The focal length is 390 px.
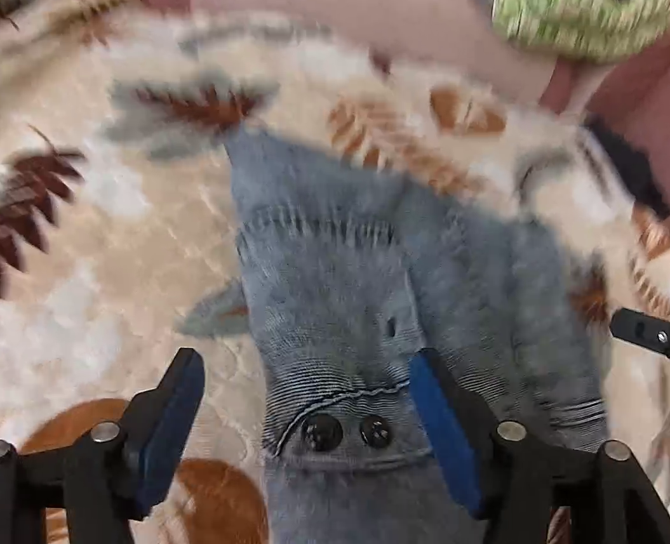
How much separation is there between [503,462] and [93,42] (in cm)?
46.3

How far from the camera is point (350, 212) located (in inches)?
7.79

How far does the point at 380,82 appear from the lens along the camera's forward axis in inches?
16.32

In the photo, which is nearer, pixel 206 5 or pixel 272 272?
pixel 272 272

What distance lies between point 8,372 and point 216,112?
0.811 feet

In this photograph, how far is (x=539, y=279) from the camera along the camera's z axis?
0.790 ft

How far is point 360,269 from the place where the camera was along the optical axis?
182 mm

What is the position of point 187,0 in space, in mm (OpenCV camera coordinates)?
(-197, -375, 415)

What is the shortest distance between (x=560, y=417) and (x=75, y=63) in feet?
1.57

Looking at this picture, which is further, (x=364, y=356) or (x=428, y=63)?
(x=428, y=63)

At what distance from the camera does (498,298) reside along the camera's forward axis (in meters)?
0.21

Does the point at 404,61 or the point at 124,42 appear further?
the point at 404,61

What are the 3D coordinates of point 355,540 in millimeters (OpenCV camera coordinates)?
(9, 96, 116)

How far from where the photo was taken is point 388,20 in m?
0.48

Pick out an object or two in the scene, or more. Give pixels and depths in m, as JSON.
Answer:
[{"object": "leaf-print blanket", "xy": [8, 263], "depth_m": 0.161}, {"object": "folded grey-blue denim pants", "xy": [370, 314], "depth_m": 0.171}]

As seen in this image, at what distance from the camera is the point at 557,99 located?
630 mm

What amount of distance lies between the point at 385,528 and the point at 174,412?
0.09 metres

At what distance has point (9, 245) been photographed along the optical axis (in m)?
0.17
